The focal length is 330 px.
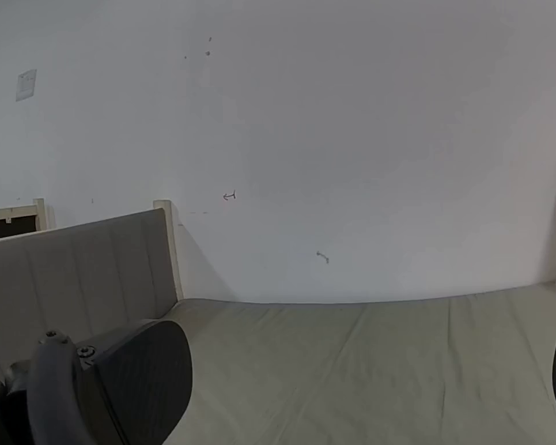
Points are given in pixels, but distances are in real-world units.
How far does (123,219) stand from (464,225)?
1.15 metres

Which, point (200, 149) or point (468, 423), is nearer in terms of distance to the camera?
point (468, 423)

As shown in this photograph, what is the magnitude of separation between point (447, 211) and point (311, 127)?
0.56 metres

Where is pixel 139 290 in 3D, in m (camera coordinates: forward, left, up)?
(1.049, 0.470, -0.236)

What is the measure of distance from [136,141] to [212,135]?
1.201 feet

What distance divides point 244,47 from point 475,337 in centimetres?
122.3

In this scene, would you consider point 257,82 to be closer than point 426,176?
No

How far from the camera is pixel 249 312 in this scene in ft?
3.75

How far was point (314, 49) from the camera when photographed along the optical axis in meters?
1.04

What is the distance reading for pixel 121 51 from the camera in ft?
4.14

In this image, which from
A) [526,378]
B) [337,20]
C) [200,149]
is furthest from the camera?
[200,149]

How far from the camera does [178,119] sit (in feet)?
4.01

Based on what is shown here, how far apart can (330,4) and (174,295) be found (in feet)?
4.06

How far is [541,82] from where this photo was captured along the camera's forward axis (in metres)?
0.82

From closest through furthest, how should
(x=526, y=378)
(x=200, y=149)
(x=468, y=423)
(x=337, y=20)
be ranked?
(x=468, y=423) < (x=526, y=378) < (x=337, y=20) < (x=200, y=149)

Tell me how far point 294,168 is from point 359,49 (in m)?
0.48

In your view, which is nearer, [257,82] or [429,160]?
[429,160]

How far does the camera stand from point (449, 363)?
661 millimetres

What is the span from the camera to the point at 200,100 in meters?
1.18

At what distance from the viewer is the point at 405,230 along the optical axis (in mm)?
1061

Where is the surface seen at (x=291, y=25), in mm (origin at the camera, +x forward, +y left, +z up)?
(1045, -15, 707)

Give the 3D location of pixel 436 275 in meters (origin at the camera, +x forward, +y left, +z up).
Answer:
(1.057, -0.545, -0.204)

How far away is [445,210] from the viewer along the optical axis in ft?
3.32
